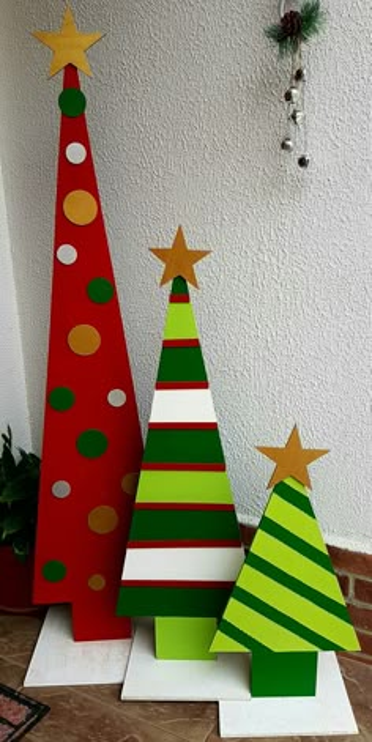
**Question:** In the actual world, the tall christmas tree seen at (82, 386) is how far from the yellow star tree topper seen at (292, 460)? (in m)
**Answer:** 0.594 metres

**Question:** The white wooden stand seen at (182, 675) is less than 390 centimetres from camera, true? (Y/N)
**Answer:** Y

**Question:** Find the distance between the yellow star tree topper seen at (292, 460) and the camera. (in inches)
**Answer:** 94.9 inches

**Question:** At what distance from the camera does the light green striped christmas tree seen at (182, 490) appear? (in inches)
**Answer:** 100.8 inches

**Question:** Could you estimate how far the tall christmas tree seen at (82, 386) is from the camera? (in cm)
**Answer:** 263.1 centimetres

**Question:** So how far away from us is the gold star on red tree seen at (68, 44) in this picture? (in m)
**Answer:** 2.473 metres

